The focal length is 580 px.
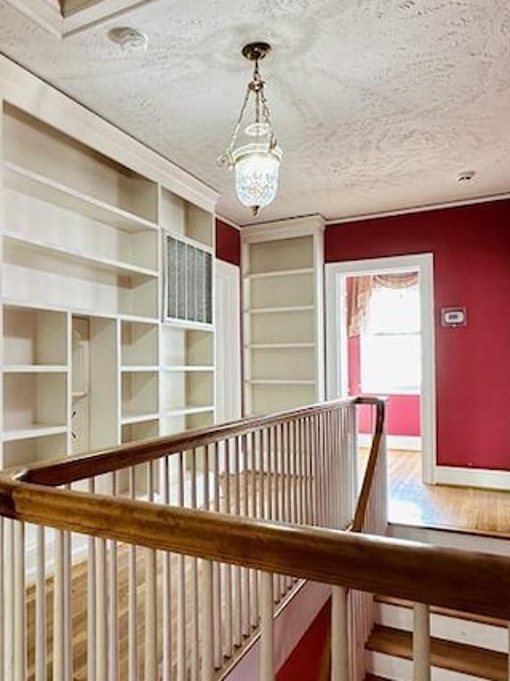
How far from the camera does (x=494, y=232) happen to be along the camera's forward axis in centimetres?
588

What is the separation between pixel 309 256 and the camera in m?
6.45

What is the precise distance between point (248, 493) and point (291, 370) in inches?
156

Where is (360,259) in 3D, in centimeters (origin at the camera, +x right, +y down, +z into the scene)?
(106, -84, 642)

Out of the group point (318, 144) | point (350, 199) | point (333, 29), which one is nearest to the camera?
point (333, 29)

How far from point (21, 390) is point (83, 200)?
4.12 ft

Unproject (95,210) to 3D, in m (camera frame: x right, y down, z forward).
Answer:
(-1.10, -0.88, 3.82)

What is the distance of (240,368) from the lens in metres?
6.41

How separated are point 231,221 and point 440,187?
206 cm

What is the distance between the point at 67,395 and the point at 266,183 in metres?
1.67

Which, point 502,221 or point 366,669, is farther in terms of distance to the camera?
point 502,221

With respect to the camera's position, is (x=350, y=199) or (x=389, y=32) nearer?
(x=389, y=32)

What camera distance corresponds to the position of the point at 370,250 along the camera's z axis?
6.39 m

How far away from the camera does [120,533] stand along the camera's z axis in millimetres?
1040

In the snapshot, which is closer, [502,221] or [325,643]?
[325,643]

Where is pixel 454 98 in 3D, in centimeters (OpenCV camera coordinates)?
(113, -142, 368)

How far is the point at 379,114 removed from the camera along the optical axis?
3.83 metres

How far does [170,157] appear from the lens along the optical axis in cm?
437

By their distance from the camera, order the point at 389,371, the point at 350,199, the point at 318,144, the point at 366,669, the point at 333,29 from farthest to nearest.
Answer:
the point at 389,371
the point at 350,199
the point at 318,144
the point at 366,669
the point at 333,29

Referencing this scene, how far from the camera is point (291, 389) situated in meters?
6.46

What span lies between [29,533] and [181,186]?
304cm

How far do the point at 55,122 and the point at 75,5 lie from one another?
0.86m

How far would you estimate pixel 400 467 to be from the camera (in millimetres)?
7161
